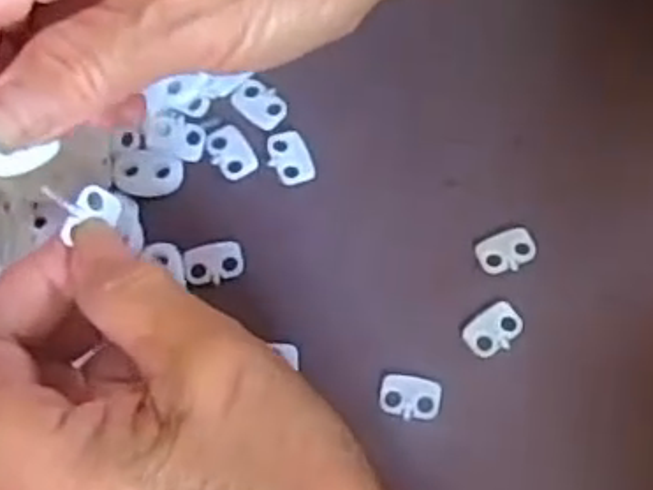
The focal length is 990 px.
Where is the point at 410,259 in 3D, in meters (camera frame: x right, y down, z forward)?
(0.028, 0.005, 0.321)

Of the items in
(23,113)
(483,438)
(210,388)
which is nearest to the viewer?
(210,388)

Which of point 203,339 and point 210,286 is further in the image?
point 210,286

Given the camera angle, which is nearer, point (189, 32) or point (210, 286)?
point (189, 32)

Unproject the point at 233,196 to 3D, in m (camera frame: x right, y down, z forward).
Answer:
(-0.030, -0.016, 0.329)

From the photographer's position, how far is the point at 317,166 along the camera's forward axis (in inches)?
13.02

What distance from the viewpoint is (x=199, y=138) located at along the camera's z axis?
1.095ft

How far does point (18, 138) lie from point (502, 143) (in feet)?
0.514

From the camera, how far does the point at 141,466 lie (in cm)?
21.7

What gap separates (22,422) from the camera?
218 mm

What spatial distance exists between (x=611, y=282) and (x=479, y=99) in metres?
0.076

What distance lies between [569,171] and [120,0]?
15.8 cm

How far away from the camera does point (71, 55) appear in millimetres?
242

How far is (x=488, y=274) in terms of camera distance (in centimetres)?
31.7

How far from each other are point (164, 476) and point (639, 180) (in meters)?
0.189

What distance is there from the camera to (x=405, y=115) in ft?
1.094

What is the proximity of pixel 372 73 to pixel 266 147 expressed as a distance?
0.044m

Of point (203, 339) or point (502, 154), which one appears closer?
point (203, 339)

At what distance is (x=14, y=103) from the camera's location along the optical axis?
0.808ft

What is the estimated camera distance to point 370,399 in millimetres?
307

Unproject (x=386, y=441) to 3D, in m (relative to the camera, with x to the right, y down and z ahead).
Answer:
(0.019, 0.060, 0.303)

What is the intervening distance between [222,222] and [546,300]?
10.8cm

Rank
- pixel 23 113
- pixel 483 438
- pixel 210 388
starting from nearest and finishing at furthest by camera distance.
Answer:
pixel 210 388
pixel 23 113
pixel 483 438
